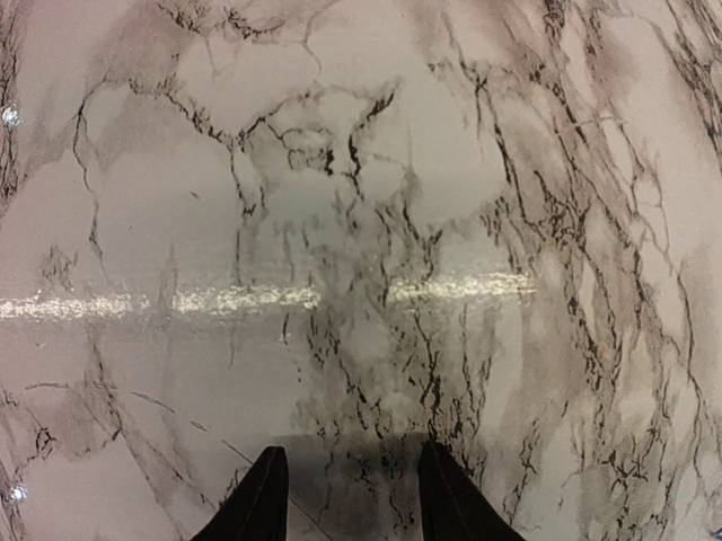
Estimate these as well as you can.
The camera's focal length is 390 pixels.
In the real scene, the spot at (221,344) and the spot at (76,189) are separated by 0.067 meters, point to point.
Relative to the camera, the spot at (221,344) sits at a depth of 0.096 meters.
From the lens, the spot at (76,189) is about 0.098 meters away.
